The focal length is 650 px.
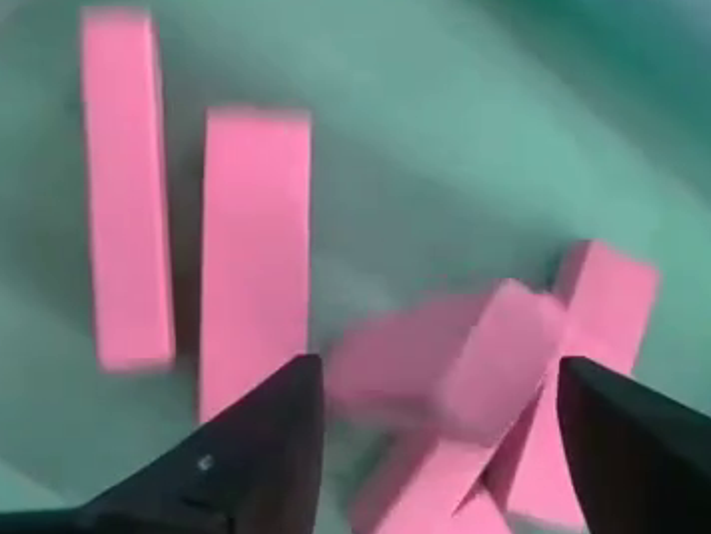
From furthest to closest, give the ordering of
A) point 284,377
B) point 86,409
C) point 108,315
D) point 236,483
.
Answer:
point 86,409 > point 108,315 > point 284,377 > point 236,483

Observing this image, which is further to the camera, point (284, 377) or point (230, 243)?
point (230, 243)

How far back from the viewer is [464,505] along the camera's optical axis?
6.25 inches

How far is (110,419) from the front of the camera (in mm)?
161

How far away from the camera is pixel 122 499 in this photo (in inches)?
2.43

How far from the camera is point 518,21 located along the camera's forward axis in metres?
0.189

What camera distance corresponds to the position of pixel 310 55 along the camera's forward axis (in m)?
0.178

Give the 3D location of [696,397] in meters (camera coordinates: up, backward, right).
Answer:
(-0.041, -0.198, 0.108)

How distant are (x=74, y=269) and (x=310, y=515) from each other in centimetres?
9.8

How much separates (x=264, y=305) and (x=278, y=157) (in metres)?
0.034

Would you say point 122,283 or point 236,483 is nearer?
point 236,483

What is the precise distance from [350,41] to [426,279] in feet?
0.227

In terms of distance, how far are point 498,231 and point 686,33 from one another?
0.070m

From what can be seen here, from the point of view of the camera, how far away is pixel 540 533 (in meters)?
0.185

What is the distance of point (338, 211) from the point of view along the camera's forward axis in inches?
6.98

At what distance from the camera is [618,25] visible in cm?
16.8

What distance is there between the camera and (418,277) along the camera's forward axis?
181 mm

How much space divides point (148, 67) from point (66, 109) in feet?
0.110

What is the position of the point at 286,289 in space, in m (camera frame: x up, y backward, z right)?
(-0.005, -0.149, -0.015)

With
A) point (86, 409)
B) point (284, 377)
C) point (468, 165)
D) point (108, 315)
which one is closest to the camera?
point (284, 377)

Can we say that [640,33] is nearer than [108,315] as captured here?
No

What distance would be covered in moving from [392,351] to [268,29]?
0.095 m

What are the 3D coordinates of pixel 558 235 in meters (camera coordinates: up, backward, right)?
(0.010, -0.192, 0.061)
